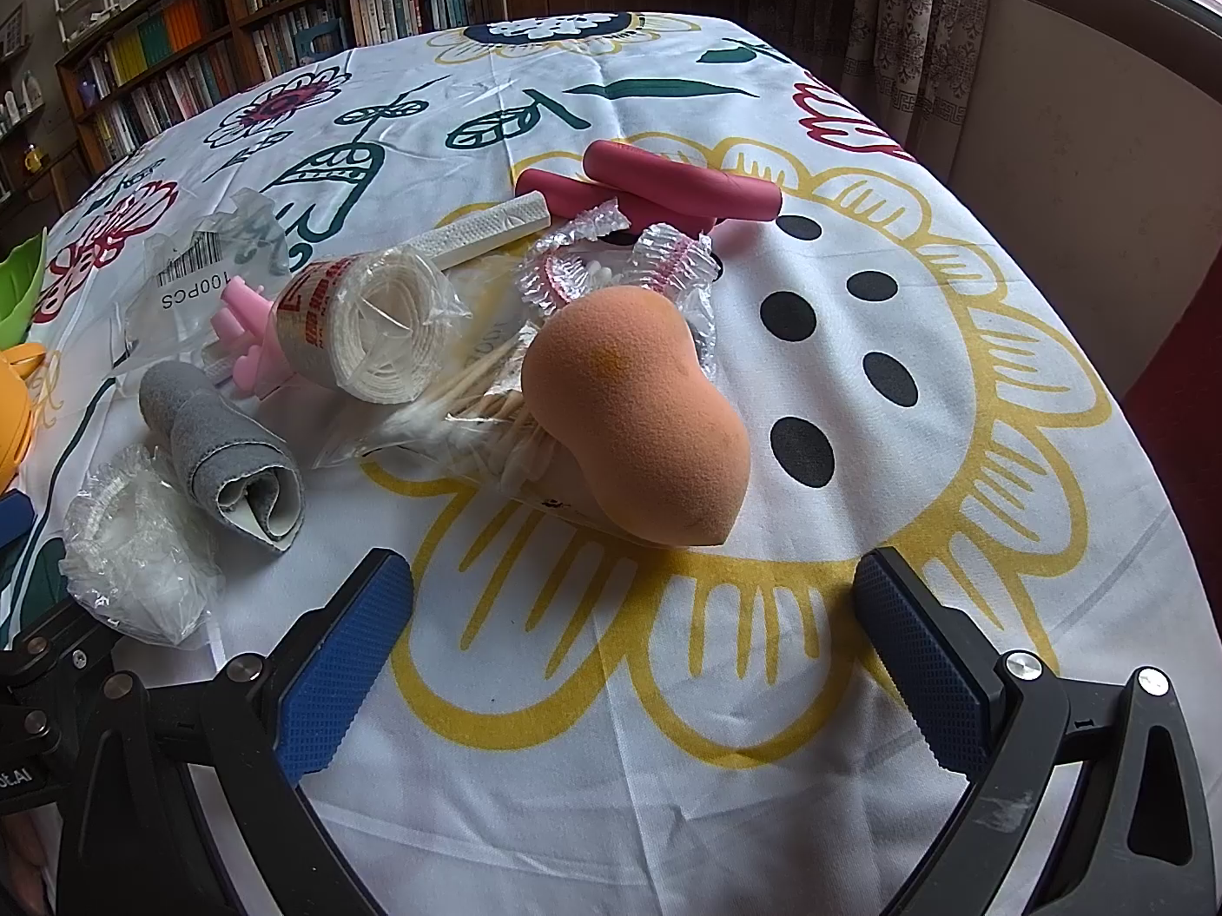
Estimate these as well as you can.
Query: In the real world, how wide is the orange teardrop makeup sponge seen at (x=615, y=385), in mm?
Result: 30 millimetres
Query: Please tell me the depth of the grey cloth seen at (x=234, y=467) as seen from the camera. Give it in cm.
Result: 9 centimetres
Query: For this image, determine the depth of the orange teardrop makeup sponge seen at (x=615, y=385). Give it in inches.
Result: 4 inches
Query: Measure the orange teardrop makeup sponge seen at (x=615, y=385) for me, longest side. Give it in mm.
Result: 55 millimetres
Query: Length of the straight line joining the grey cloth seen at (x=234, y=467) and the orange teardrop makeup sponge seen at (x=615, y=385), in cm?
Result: 9 centimetres
